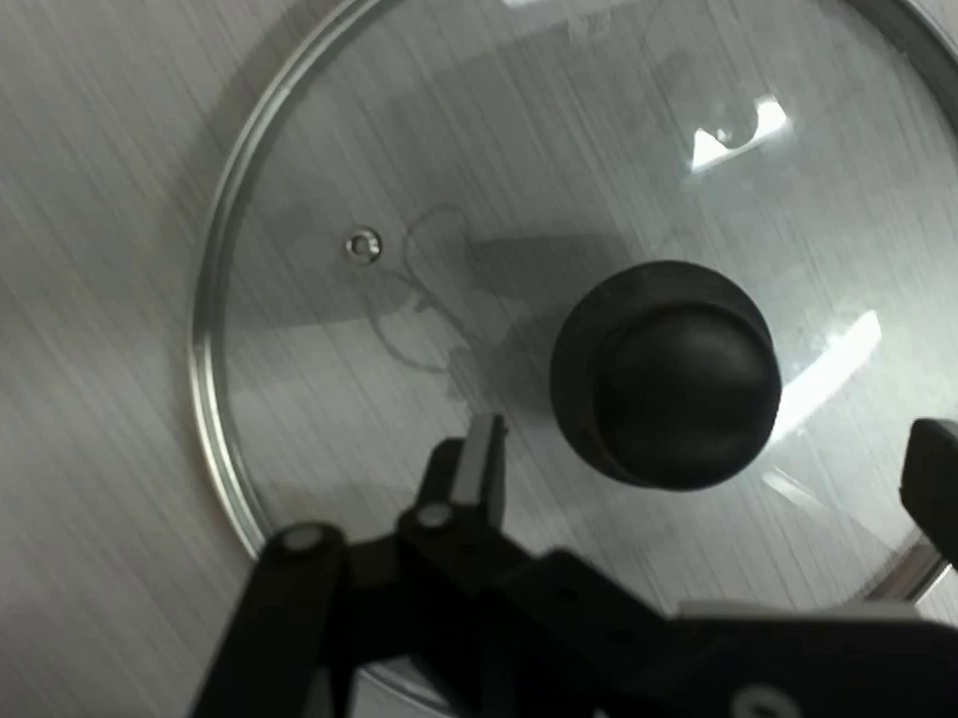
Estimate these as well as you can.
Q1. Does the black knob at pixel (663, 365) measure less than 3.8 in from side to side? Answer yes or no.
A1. Yes.

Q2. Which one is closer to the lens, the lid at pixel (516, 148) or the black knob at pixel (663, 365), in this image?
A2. The black knob.

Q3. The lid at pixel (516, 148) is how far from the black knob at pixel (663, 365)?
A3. 3.3 in.

